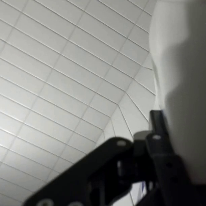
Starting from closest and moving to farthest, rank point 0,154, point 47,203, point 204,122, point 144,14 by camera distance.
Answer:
point 47,203 → point 204,122 → point 144,14 → point 0,154

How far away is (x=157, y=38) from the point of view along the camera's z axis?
124 mm

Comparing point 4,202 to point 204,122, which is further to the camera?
point 4,202

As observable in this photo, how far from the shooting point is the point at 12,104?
1099 mm

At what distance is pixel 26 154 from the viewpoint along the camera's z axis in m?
1.16

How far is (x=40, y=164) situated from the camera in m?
1.17

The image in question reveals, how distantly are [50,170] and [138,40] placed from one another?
715 mm

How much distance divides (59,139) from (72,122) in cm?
10.0

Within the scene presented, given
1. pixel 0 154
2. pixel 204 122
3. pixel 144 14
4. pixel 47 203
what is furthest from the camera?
pixel 0 154

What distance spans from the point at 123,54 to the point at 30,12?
0.41 metres

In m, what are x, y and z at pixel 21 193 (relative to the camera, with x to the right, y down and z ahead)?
(-0.373, 0.420, 1.202)

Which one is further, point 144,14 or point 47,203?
point 144,14

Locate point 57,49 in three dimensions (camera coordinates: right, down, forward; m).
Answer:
(-0.188, -0.225, 1.067)

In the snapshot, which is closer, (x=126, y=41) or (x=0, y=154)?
(x=126, y=41)

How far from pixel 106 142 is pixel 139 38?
1.01 meters

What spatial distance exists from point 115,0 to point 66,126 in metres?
0.59

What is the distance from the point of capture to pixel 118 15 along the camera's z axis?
1.06 m

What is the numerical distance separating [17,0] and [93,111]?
54.8 cm

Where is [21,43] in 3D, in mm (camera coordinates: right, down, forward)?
(-331, -244, 1053)

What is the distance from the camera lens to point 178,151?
119 millimetres

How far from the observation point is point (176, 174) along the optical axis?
0.293 feet

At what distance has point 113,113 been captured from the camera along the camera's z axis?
1137 millimetres

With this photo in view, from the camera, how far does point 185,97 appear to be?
0.12 metres
